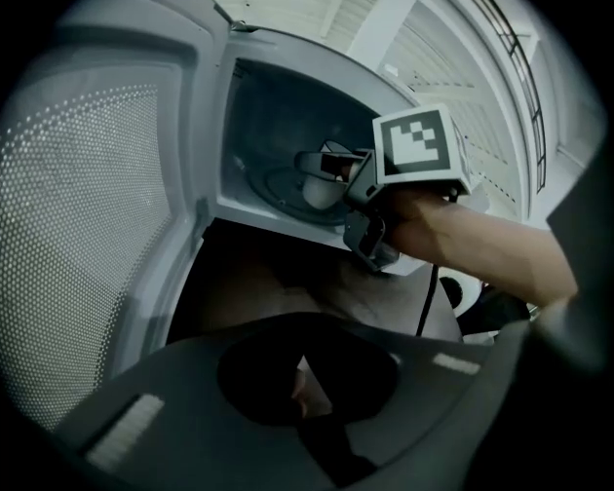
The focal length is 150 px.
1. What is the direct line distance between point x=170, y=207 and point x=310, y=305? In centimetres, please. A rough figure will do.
approx. 20 centimetres
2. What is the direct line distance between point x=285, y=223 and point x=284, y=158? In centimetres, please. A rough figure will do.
approx. 23 centimetres
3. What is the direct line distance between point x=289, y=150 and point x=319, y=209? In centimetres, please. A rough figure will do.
approx. 20 centimetres
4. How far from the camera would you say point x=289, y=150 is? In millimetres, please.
approx. 344 millimetres
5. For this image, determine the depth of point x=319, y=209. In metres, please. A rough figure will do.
approx. 0.27 metres
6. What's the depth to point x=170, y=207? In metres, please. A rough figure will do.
approx. 0.10 metres
